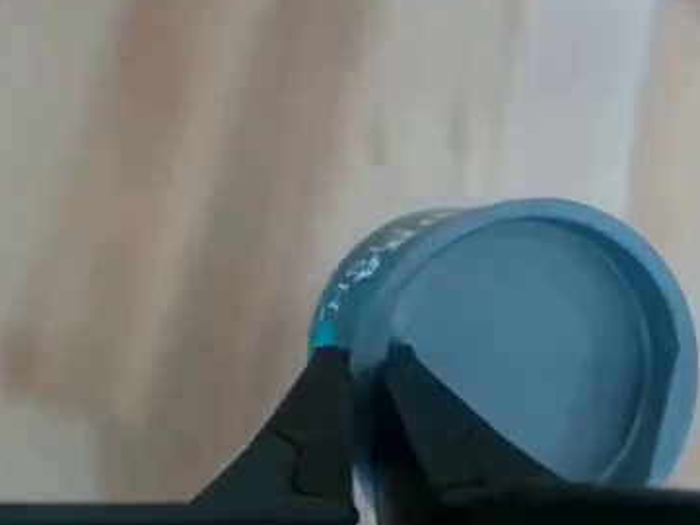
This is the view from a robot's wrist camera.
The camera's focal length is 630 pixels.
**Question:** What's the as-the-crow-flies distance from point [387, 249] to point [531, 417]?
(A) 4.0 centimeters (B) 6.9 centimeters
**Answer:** (A)

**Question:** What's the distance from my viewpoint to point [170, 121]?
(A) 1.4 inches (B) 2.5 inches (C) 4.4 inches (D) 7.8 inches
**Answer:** (D)

